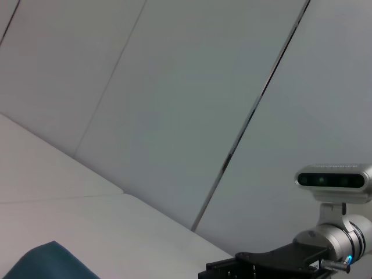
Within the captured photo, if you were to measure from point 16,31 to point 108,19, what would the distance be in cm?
30.0

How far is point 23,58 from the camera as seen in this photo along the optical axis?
3.334 ft

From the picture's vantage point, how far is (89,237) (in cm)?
54.0

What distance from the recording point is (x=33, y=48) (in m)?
1.005

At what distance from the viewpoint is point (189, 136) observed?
835 millimetres

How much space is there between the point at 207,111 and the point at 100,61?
328mm

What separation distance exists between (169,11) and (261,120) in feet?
1.159

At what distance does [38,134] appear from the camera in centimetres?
98.6

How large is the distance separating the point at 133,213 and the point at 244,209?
24.1cm

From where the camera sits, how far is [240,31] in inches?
31.75

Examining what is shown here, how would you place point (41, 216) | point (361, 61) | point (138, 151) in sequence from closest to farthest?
1. point (41, 216)
2. point (361, 61)
3. point (138, 151)

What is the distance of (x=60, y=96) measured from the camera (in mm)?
970

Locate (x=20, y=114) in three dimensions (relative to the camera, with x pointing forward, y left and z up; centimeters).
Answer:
(101.2, 45.7, 8.0)

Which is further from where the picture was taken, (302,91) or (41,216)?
(302,91)

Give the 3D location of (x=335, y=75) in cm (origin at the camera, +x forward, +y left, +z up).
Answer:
(73.7, -31.5, 13.8)

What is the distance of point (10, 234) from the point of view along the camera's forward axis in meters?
0.445

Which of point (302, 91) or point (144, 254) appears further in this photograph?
point (302, 91)
